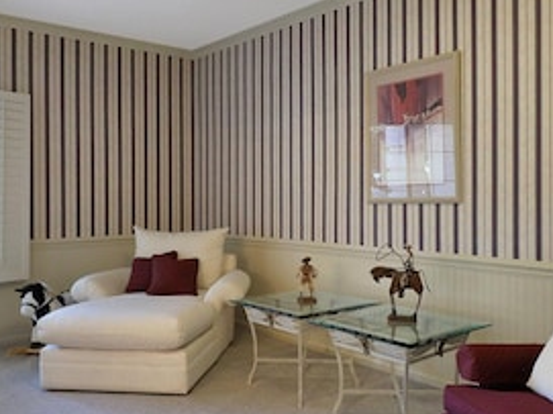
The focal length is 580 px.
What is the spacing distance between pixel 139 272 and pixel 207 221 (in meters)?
1.30

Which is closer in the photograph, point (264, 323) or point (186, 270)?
point (264, 323)

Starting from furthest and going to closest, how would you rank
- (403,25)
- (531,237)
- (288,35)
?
(288,35) > (403,25) > (531,237)

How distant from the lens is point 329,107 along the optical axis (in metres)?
4.43

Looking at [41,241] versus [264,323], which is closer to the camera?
[264,323]

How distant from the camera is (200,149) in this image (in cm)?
579

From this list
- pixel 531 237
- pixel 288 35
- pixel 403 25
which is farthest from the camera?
pixel 288 35

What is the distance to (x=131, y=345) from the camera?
3.62m

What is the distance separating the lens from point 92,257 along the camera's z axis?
5338mm

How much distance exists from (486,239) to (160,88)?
139 inches

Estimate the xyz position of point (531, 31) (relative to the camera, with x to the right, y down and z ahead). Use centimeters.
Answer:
(142, -97, 316)

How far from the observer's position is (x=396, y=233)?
13.0 ft

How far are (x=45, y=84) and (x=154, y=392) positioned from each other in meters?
2.85

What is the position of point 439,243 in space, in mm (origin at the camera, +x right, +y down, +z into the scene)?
(1057, 236, 3699)

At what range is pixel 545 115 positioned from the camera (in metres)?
3.12

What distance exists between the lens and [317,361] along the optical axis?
13.2 feet

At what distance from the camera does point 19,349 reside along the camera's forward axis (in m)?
4.60

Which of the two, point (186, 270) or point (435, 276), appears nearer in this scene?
point (435, 276)

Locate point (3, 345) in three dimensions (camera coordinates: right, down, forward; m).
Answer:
(-2.17, 1.11, 4.81)

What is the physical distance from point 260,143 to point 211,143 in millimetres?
743

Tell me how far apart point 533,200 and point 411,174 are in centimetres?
86

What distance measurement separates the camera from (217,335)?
429cm

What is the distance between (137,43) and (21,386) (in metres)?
3.16
